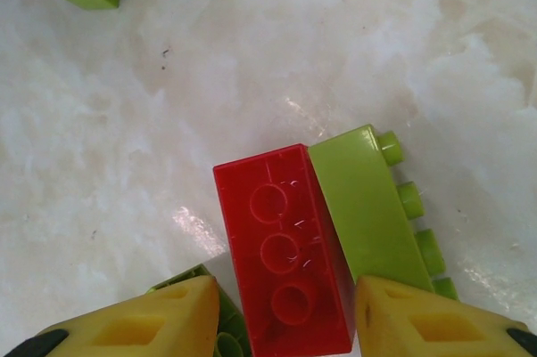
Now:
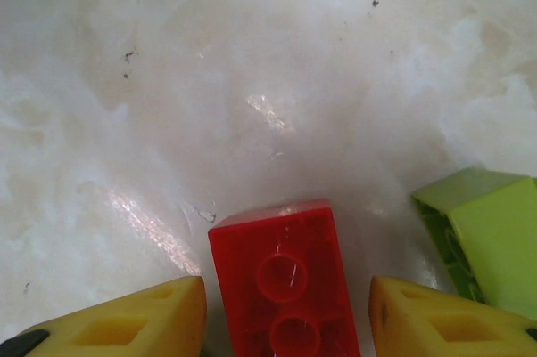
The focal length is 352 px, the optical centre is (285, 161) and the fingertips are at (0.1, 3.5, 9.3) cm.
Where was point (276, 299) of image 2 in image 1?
[266, 221]
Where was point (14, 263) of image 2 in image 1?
[85, 215]
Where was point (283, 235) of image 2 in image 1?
[268, 168]
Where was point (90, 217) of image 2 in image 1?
[138, 178]
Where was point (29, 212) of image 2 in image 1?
[96, 176]
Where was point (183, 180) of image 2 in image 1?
[205, 144]
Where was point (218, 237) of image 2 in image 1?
[221, 172]
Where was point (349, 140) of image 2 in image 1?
[332, 102]
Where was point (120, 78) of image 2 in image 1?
[160, 70]
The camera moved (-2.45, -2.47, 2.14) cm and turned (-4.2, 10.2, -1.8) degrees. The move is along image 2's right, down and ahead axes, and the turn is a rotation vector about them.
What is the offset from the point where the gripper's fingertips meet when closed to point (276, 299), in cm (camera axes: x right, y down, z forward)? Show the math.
Match in image 1: (266, 221)
Lens distortion: small
With the camera's turn undone = (266, 221) rotated by (4.2, -10.2, 1.8) degrees = (201, 194)
Disparity in y = 194 - 299 = -105 px
Pixels from centre = 194 - 161 = 33 px
Depth = (focal length * move down - pixels from centre * move ahead) / disparity = (352 * (-2.47) - 33 * 2.14) / (-105) = (-869.44 - 70.62) / (-105) = -940.06 / (-105) = 9.0 cm
Right of the camera = (x - centre x) * depth / focal length = (276 - 285) * 9.0 / 352 = -0.2 cm
Down from the camera = (y - centre y) * depth / focal length = (299 - 161) * 9.0 / 352 = 3.5 cm
Offset = (right, down, depth) - fingertips = (-0.2, 3.5, 9.0) - (0.1, 3.5, 9.3) = (-0.3, 0.0, -0.3) cm
Would the fingertips close on that exact spot? yes
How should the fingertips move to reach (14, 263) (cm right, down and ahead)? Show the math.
Match in image 1: (85, 215)
Lens distortion: small
With the camera's turn undone = (85, 215) rotated by (4.2, -10.2, 1.8) degrees = (-7, 186)
Disparity in y = 186 - 263 = -77 px
Pixels from centre = 186 - 161 = 25 px
Depth = (focal length * move down - pixels from centre * move ahead) / disparity = (352 * (-2.47) - 25 * 2.14) / (-77) = (-869.44 - 53.5) / (-77) = -922.94 / (-77) = 12.0 cm
Right of the camera ≈ -9.4 cm
Down from the camera ≈ 3.5 cm
Offset = (right, down, depth) - fingertips = (-9.4, 3.5, 12.0) - (0.1, 3.5, 9.3) = (-9.5, 0.0, 2.7) cm
Would the fingertips close on that exact spot? no
